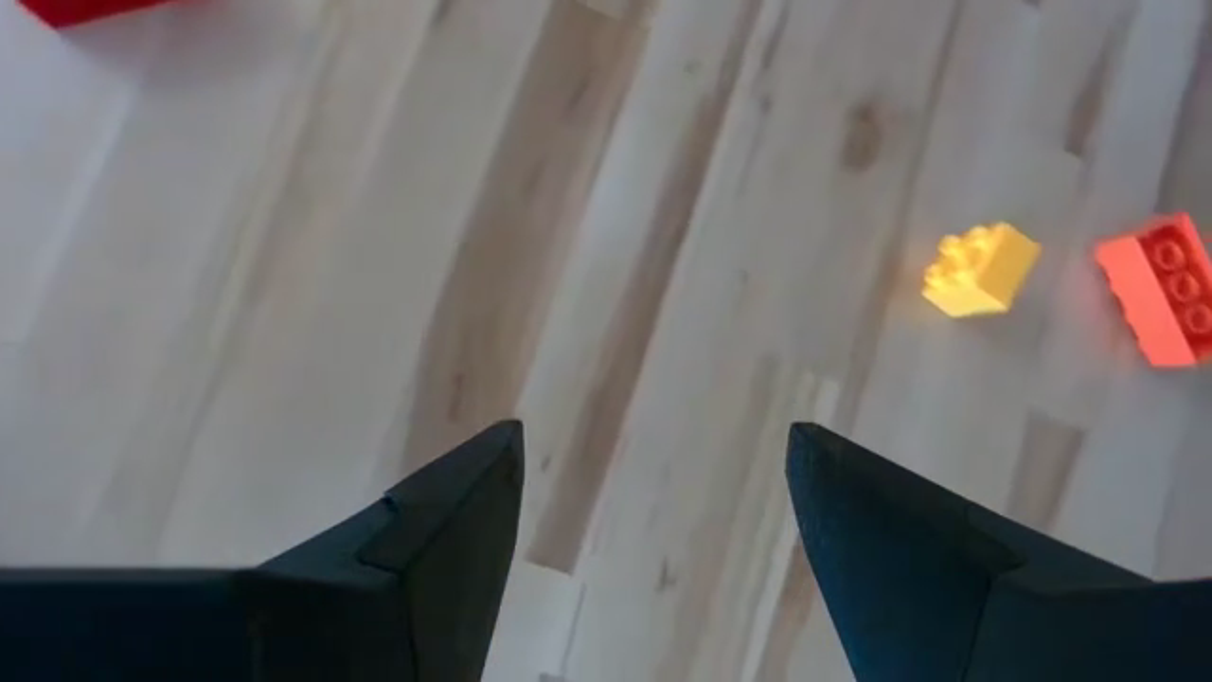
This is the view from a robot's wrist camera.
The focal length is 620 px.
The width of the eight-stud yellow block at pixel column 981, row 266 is 0.037 meters.
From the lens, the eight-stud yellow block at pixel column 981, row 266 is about 0.251 meters away.
